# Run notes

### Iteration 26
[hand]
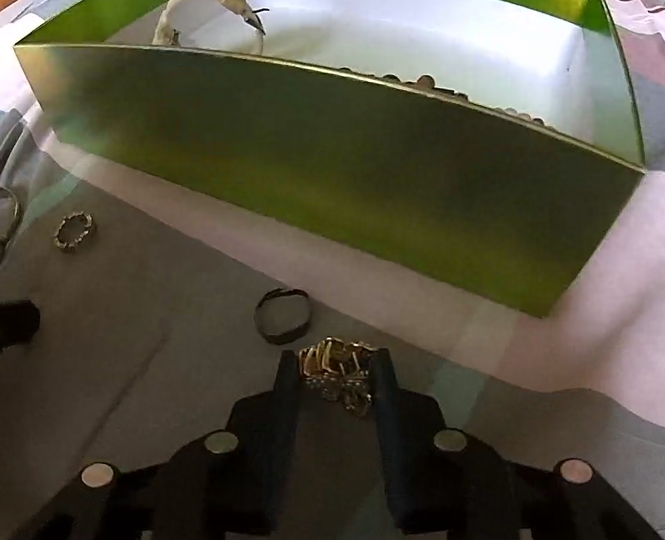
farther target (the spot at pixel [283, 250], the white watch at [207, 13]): the white watch at [207, 13]
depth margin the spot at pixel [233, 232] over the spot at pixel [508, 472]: 9.9 cm
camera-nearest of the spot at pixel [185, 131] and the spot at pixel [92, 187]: the spot at pixel [185, 131]
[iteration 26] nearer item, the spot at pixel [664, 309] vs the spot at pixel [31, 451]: the spot at pixel [31, 451]

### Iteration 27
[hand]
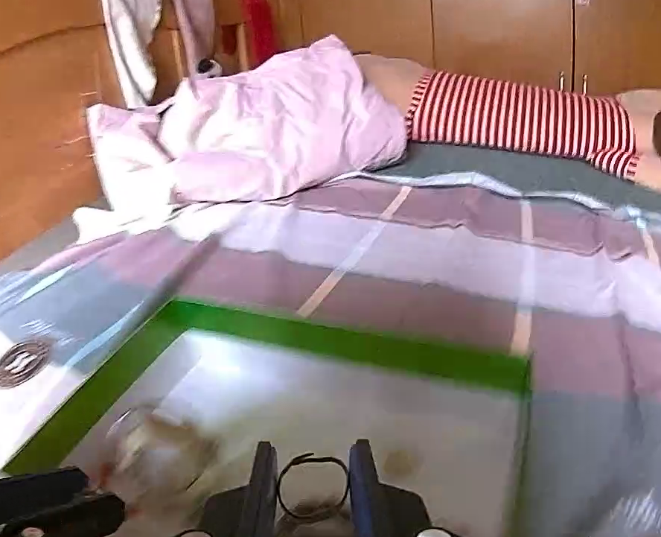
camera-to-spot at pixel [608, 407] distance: 30.3 cm
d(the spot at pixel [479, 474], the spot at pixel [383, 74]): 95.4 cm
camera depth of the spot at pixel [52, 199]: 68.6 cm
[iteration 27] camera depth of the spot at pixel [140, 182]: 65.8 cm
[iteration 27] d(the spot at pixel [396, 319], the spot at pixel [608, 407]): 21.2 cm
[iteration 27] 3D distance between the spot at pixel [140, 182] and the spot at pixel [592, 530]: 69.9 cm
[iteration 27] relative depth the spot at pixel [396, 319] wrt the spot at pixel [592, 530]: 22.0 cm
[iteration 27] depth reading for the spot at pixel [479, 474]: 26.8 cm
